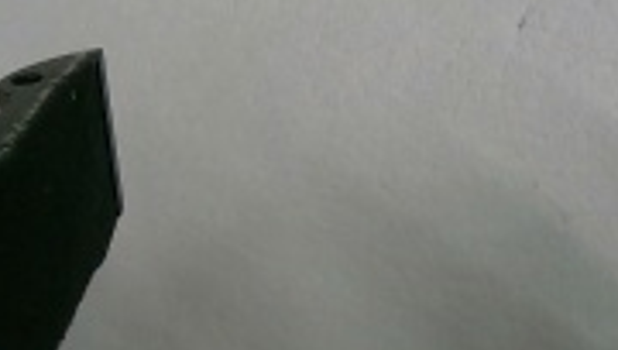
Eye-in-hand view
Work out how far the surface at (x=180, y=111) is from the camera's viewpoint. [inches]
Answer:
Approx. 5.0 in
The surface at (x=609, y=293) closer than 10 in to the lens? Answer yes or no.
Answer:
Yes
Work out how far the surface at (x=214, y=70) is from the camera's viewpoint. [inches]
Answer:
Approx. 5.2 in
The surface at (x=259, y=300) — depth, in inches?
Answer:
Approx. 4.4 in
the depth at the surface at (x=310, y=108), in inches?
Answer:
Approx. 5.1 in
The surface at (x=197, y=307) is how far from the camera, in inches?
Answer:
Approx. 4.4 in
